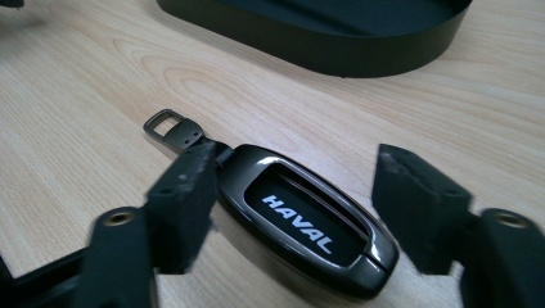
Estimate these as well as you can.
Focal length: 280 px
| the black key fob located at 302,222 observed depth | 0.11m |
| the spot at 444,72 distance from the black key fob located at 302,222 | 0.15m |
| the spot at 319,149 depth from viewpoint | 0.15m |
| line length the spot at 136,185 to the spot at 171,170 | 0.08m |
| estimated depth of the spot at 80,55 | 0.23m |
| the spot at 190,207 z distance from camera | 0.07m |
| farther from lens, the spot at 171,170 or the spot at 136,185 | the spot at 136,185 |
